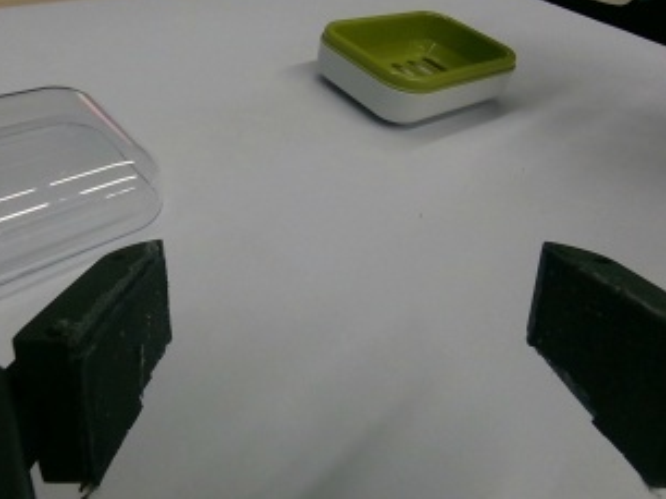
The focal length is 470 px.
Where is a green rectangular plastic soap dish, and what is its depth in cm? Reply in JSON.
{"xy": [412, 79], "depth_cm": 28.5}
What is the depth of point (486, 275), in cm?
23.0
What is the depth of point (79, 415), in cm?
6.4
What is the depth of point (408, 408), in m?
0.174
